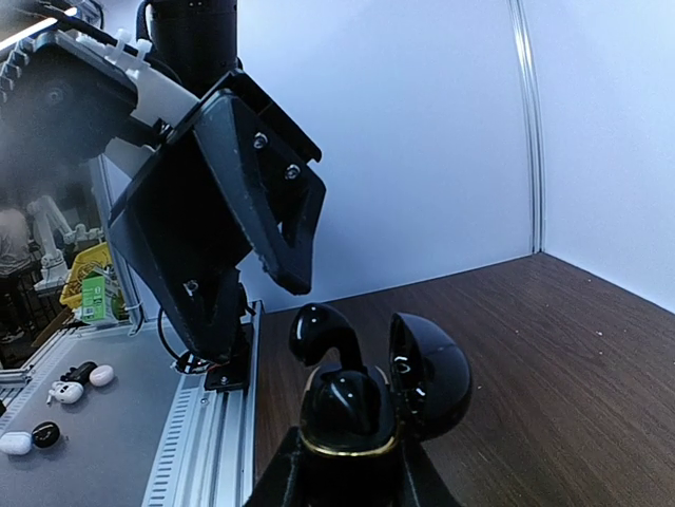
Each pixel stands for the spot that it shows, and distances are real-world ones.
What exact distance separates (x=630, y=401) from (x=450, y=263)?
56.0 cm

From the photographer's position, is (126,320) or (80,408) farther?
(126,320)

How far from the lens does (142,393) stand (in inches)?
18.74

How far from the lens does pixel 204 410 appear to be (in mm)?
436

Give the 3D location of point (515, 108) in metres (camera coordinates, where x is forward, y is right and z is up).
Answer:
(0.770, 0.429, 0.354)

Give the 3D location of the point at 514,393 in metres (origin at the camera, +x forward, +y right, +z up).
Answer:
(0.390, 0.216, -0.178)

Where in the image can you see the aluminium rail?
(211, 424)

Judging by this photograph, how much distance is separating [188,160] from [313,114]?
60.5cm

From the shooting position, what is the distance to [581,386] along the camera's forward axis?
1.196 feet

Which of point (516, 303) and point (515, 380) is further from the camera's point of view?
point (516, 303)

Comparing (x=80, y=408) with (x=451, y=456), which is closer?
(x=451, y=456)

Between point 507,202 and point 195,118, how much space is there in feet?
2.796

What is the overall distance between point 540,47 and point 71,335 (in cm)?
135.7

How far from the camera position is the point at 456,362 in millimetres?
97

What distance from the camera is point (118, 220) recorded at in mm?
131

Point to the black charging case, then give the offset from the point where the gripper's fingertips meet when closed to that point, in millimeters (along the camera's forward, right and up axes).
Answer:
[348, 412], offset (-17, 0, 18)

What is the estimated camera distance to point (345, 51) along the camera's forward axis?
2.195 ft

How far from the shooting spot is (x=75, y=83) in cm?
9.1

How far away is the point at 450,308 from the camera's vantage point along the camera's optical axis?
0.632 meters
